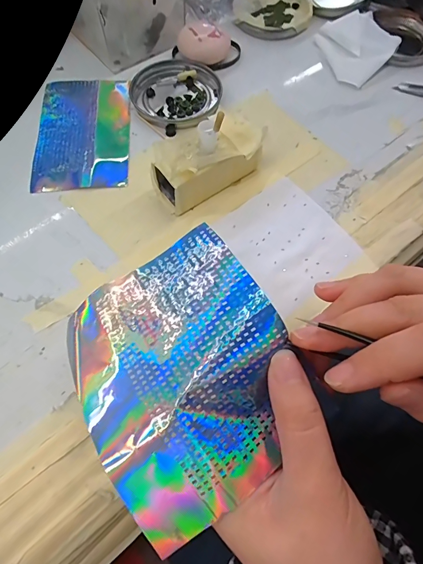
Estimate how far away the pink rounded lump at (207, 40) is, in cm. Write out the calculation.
Opposite edges: (176, 43), (230, 43)
True span ≈ 5.0 cm
Apparent span = 230 - 176 = 54 px
Focal length ≈ 350 px
Distance = focal length × true span / apparent span = 350 × 5.0 / 54 = 32.4 cm
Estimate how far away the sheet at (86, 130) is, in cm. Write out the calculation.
Opposite edges: (77, 80), (77, 189)
True span ≈ 9.0 cm
Apparent span = 189 - 80 = 109 px
Distance = focal length × true span / apparent span = 350 × 9.0 / 109 = 28.9 cm
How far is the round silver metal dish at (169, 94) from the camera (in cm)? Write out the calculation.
Opposite edges: (129, 94), (222, 94)
True span ≈ 8.4 cm
Apparent span = 222 - 129 = 93 px
Distance = focal length × true span / apparent span = 350 × 8.4 / 93 = 31.6 cm
